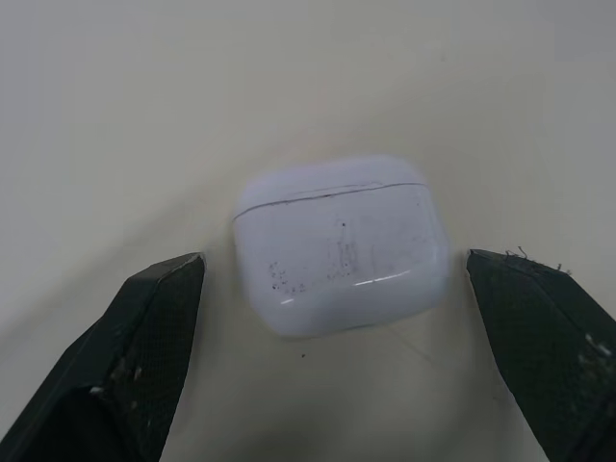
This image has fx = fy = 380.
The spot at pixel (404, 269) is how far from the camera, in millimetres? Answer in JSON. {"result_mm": 87}
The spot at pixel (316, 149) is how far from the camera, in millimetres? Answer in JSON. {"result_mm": 112}
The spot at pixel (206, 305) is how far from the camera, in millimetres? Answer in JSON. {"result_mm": 98}
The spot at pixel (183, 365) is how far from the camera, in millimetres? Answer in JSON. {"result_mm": 81}
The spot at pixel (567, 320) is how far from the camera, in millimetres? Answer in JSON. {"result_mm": 64}
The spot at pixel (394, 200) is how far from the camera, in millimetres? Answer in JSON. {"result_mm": 92}
